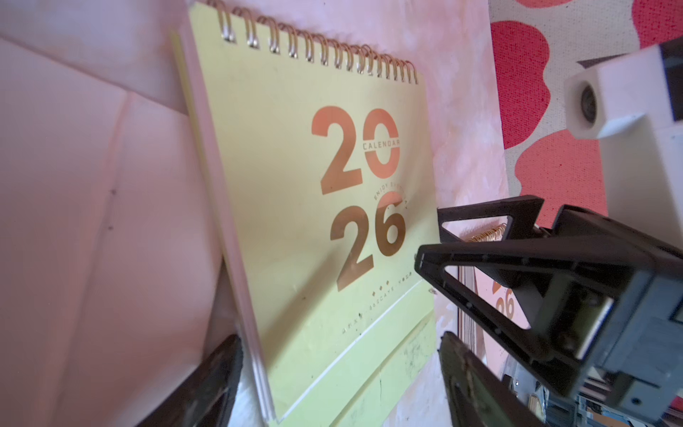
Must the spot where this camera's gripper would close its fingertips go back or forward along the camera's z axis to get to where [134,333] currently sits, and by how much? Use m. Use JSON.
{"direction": "back", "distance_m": 0.020}

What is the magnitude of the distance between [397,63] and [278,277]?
14.5 centimetres

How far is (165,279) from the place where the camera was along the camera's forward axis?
0.08 m

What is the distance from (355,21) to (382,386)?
20.7cm

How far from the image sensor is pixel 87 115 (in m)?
0.07

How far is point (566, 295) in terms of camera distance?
0.331ft

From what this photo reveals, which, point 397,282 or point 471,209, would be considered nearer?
point 397,282

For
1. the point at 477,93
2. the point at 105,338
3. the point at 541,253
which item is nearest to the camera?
the point at 105,338

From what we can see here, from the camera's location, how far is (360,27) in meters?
0.14

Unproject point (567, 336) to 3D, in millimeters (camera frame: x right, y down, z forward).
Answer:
(96, 50, 100)

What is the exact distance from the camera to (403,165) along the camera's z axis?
15.3 cm

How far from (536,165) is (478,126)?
21.1 centimetres

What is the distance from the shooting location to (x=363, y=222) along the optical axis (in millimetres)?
128

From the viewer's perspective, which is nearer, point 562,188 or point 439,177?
point 439,177

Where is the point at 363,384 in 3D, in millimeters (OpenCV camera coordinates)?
(15, 96, 140)

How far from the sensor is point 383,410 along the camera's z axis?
0.16 metres

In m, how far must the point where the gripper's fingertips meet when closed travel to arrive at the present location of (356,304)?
0.04

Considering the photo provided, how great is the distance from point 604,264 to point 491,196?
0.25 m

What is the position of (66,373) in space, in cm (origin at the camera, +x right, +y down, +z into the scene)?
(-7.4, 4.2, 6.5)

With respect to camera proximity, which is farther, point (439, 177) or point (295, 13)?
point (439, 177)

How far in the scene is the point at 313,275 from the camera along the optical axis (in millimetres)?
108

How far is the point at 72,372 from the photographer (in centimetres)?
6.6

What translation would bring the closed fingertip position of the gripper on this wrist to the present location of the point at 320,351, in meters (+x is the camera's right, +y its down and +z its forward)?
(-0.008, 0.013, 0.018)

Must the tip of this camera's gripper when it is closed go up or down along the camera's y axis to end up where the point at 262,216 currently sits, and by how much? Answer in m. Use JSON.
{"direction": "up", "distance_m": 0.048}

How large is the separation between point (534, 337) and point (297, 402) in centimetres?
11.1

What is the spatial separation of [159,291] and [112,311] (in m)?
0.01

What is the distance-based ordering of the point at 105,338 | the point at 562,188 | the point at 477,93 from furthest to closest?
the point at 562,188 > the point at 477,93 > the point at 105,338
